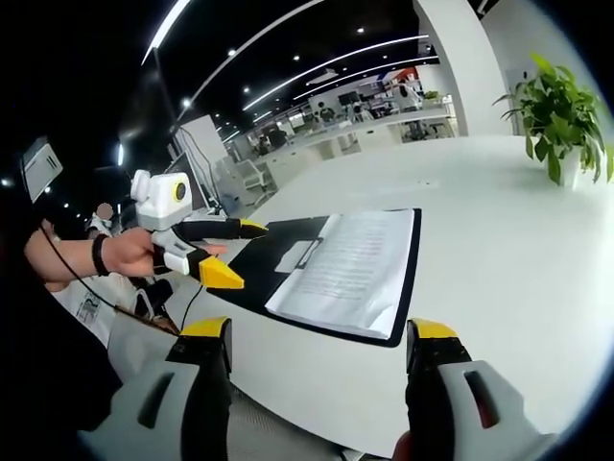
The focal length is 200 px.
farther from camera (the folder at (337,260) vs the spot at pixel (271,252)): the spot at pixel (271,252)
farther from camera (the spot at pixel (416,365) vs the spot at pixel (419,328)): the spot at pixel (419,328)
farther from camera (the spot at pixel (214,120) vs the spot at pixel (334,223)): the spot at pixel (214,120)
